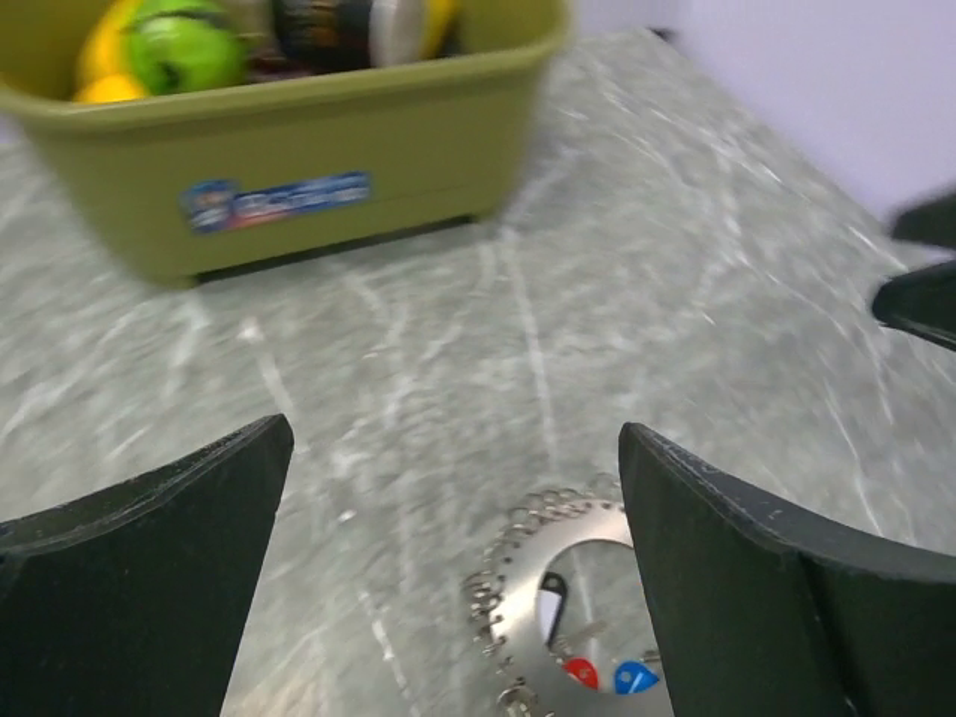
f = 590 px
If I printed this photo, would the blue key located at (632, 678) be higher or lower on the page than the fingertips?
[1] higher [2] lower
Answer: [2] lower
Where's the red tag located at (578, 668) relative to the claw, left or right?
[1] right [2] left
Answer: [1] right
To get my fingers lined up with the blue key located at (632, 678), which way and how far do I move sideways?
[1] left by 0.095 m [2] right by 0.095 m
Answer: [2] right by 0.095 m
